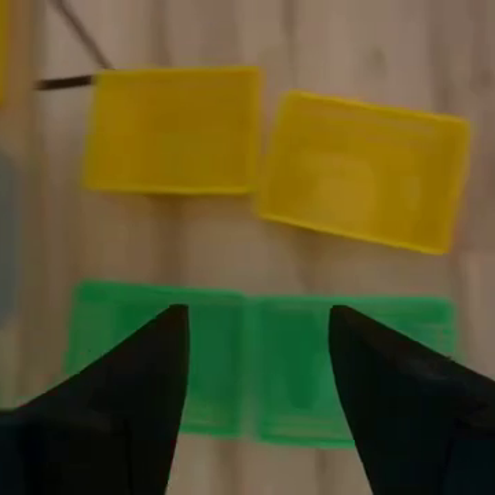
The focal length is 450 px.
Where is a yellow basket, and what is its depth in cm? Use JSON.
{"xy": [362, 180], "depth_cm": 40.9}
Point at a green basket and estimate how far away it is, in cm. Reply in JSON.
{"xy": [114, 307], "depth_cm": 39.6}
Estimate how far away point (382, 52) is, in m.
0.431
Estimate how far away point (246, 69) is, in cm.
38.9
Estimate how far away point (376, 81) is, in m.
0.427
